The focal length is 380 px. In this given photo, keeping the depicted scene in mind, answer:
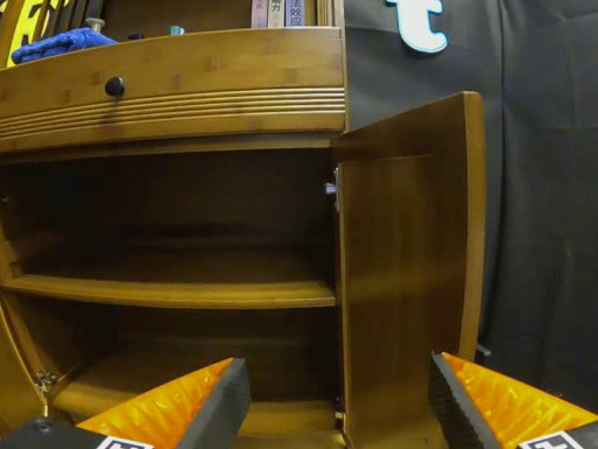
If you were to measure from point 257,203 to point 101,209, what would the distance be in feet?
1.257

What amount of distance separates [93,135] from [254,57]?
0.240 m

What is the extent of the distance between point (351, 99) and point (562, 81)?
647mm

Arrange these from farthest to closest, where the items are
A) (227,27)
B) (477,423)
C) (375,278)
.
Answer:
(227,27) → (375,278) → (477,423)

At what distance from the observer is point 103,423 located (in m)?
0.088

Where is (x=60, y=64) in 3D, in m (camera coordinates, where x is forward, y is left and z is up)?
(0.410, 0.351, 0.245)

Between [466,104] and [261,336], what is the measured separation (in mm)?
846

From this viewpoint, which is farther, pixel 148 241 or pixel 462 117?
pixel 148 241

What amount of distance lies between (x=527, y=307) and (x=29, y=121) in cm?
138.5

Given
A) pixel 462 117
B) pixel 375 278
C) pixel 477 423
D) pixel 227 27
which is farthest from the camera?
pixel 227 27

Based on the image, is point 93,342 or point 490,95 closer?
point 93,342

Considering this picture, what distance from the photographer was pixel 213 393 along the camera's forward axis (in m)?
0.120

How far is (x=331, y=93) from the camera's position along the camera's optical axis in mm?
422

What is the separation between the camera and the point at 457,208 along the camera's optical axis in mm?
177

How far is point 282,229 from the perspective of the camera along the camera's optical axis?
2.780 ft

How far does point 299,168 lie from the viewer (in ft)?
2.696

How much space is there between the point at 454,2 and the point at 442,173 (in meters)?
1.194

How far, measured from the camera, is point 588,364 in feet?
2.576

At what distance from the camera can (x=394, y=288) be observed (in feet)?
0.916

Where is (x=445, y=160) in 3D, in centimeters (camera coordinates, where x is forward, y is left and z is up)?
(18.4, -7.8, 3.8)

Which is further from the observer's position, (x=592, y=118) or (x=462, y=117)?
(x=592, y=118)

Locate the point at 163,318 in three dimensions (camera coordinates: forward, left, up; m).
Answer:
(0.878, 0.344, -0.274)

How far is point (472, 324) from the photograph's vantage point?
0.177 m
